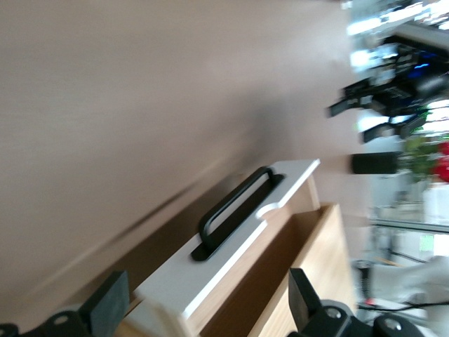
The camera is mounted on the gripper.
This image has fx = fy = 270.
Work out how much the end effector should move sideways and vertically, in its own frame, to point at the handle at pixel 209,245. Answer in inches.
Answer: 0.3 to the left, 1.2 down
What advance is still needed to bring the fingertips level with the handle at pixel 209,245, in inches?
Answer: 5.2
